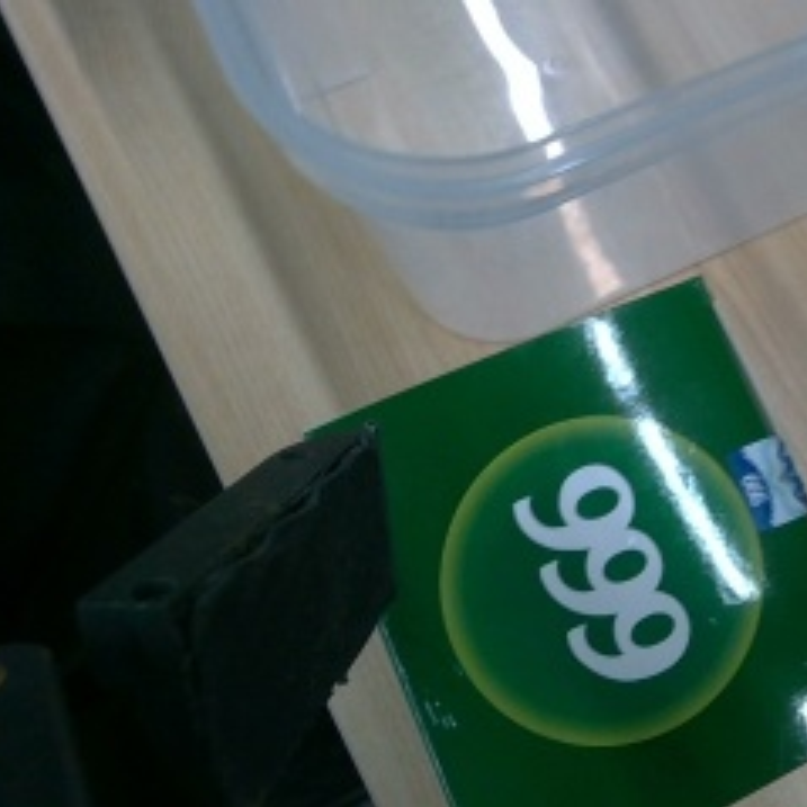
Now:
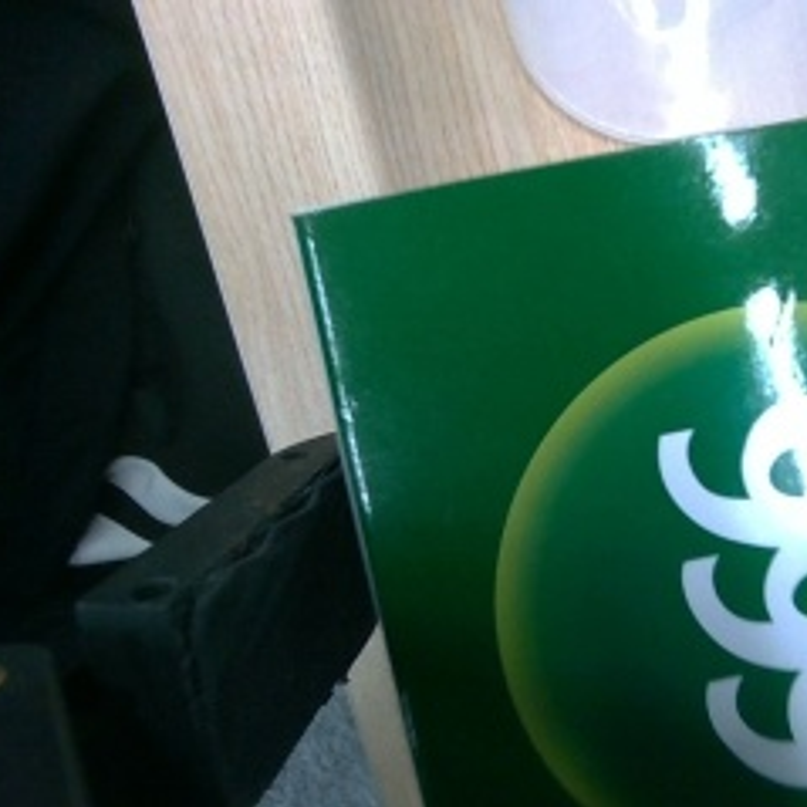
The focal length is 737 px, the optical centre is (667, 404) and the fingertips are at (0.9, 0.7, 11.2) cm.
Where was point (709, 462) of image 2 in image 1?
[542, 511]
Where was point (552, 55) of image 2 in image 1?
[436, 298]
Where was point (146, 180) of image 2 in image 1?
[145, 442]
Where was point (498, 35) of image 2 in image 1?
[398, 293]
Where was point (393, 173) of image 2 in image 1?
[342, 397]
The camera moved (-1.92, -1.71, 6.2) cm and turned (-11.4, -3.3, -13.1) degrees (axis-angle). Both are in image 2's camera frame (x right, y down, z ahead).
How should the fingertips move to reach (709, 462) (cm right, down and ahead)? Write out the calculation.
Same point in image 1: (542, 511)
Lens distortion: small
Corrected for the turn = (542, 511) rotated by (11.4, 3.3, 13.1) degrees = (582, 339)
Shift in x = 582 − 709 = -127 px
Pixels from centre = 582 − 667 = -85 px
Depth = (focal length × move right − pixels from centre × move ahead) ÷ shift = (737 × (-1.92) − (-85) × 6.2) ÷ (-127) = (-1415.04 − (-527)) ÷ (-127) = -888.04 ÷ (-127) = 7.0 cm
Right of the camera = (x − centre x) × depth ÷ focal length = (709 − 667) × 7.0 ÷ 737 = 0.4 cm
Down from the camera = (y − centre y) × depth ÷ focal length = (462 − 404) × 7.0 ÷ 737 = 0.6 cm
Offset = (right, down, depth) − fingertips = (0.4, 0.6, 7.0) − (0.9, 0.7, 11.2) = (-0.5, -0.1, -4.2) cm
Would the fingertips close on that exact spot? maybe
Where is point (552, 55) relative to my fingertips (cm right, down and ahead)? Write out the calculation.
Same point in image 1: (436, 298)
Lens distortion: small
Corrected for the turn = (436, 298) rotated by (11.4, 3.3, 13.1) degrees = (518, 98)
Shift in y = 98 − 55 = 43 px
Pixels from centre = 98 − 404 = -306 px
Depth = (focal length × move down − pixels from centre × move ahead) ÷ shift = (737 × (-1.71) − (-306) × 6.2) ÷ 43 = (-1260.27 − (-1897.2)) ÷ 43 = 636.93 ÷ 43 = 14.8 cm
Right of the camera = (x − centre x) × depth ÷ focal length = (552 − 667) × 14.8 ÷ 737 = -2.3 cm
Down from the camera = (y − centre y) × depth ÷ focal length = (55 − 404) × 14.8 ÷ 737 = -7.0 cm
Offset = (right, down, depth) − fingertips = (-2.3, -7.0, 14.8) − (0.9, 0.7, 11.2) = (-3.2, -7.7, 3.6) cm
Would the fingertips close on that exact spot? no
